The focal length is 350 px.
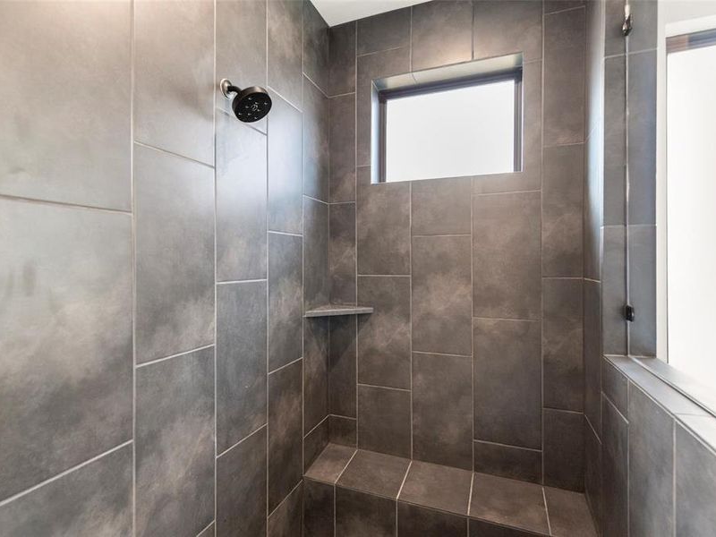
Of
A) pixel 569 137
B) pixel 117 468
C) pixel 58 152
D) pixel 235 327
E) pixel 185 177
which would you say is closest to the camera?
pixel 58 152

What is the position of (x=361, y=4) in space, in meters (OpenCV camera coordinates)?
(0.01, -1.34, 1.78)

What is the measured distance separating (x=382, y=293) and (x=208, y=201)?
1.05 m

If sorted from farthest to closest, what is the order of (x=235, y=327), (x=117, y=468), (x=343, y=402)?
(x=343, y=402) > (x=235, y=327) > (x=117, y=468)

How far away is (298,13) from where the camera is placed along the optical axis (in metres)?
1.67

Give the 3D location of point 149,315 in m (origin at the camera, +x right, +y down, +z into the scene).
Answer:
(-0.56, 0.13, 0.92)

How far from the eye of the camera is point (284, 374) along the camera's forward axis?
1548 millimetres

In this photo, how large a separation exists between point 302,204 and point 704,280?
4.75 ft

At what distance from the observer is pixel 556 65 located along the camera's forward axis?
1.63m

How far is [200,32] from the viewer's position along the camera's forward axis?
1093mm

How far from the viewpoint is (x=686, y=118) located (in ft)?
3.52

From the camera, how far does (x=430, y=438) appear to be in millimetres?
1818

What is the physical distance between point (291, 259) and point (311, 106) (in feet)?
2.70

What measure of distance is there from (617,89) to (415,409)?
160cm

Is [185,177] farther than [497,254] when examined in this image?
No

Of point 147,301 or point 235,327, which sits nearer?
point 147,301

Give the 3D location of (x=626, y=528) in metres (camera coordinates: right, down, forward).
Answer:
(0.80, 0.78, 1.08)

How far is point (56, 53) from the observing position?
72 centimetres

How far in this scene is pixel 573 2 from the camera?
5.25ft

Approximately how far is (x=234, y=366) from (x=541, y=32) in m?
1.96

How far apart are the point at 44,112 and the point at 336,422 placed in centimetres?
183

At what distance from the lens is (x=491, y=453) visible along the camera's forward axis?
1731mm

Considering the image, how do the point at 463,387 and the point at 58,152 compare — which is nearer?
the point at 58,152
